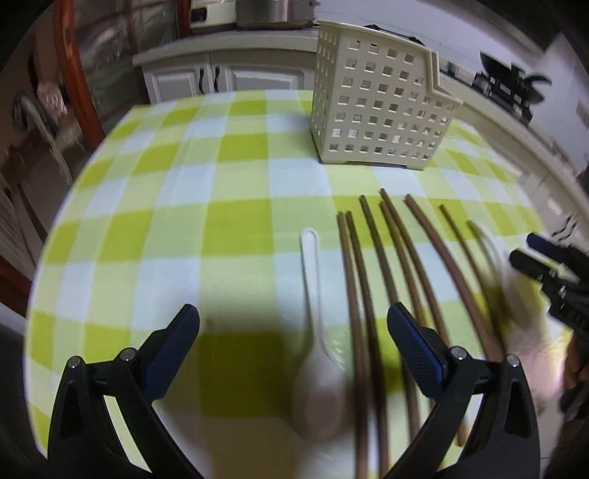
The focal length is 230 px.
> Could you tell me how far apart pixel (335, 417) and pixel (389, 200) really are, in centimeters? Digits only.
19.0
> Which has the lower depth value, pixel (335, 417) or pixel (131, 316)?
pixel (335, 417)
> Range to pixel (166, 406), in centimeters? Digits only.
10.4
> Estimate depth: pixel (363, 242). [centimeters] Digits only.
18.1
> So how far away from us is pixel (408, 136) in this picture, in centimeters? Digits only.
20.1
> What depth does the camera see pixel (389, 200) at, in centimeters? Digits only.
20.6
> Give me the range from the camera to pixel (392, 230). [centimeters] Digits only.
18.7
